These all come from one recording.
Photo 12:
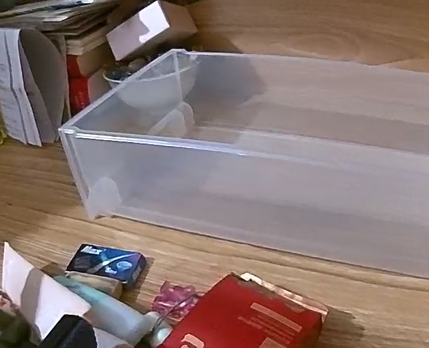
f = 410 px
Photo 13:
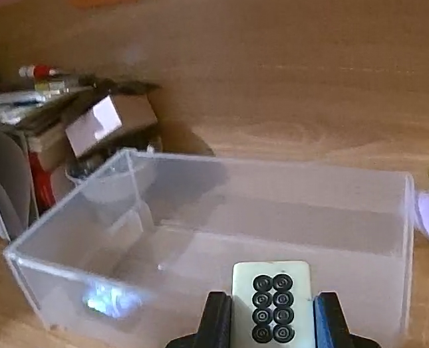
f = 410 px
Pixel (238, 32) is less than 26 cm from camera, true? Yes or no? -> no
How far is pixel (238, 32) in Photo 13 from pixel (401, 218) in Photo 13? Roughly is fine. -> ~23 cm
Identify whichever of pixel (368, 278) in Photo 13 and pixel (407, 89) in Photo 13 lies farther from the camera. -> My answer is pixel (407, 89) in Photo 13.
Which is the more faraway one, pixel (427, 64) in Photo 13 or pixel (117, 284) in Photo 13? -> The more distant is pixel (427, 64) in Photo 13.
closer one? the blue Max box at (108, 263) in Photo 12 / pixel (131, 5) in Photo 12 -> That's the blue Max box at (108, 263) in Photo 12.
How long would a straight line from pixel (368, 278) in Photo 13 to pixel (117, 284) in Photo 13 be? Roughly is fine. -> Close to 19 cm.
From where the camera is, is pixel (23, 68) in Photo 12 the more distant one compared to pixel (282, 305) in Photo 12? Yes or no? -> yes
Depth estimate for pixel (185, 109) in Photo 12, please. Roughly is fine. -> Approximately 41 cm.
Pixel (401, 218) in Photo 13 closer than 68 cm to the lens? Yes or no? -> yes
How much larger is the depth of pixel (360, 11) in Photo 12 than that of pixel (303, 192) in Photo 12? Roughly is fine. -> by 16 cm
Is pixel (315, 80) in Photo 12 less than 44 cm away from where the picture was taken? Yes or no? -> yes
